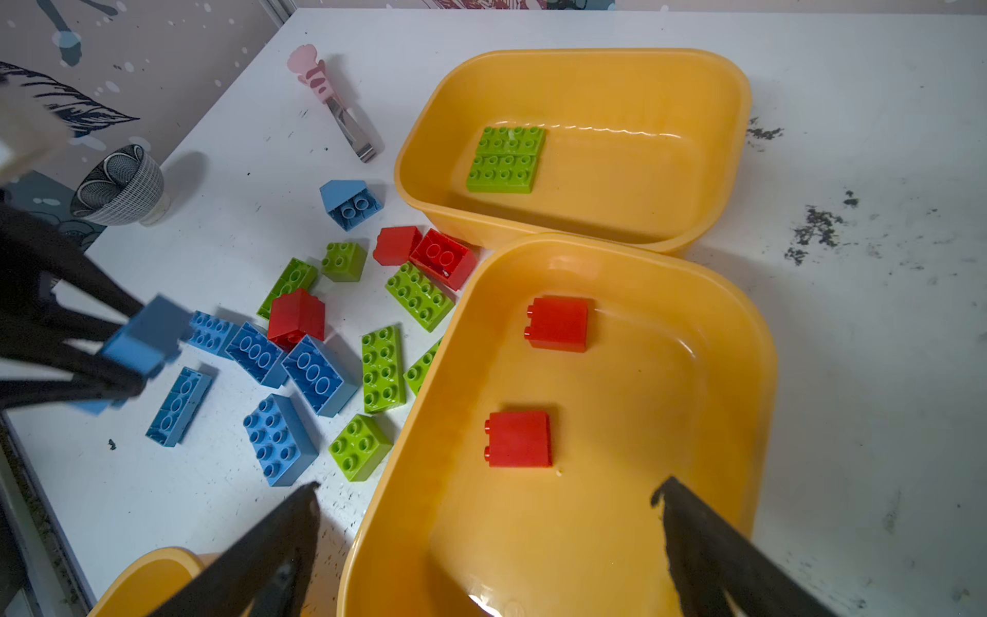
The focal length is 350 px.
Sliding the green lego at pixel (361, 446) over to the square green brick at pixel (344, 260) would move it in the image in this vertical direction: up.
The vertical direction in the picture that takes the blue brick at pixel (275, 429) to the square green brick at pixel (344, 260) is up.
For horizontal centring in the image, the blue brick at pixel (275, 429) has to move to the right.
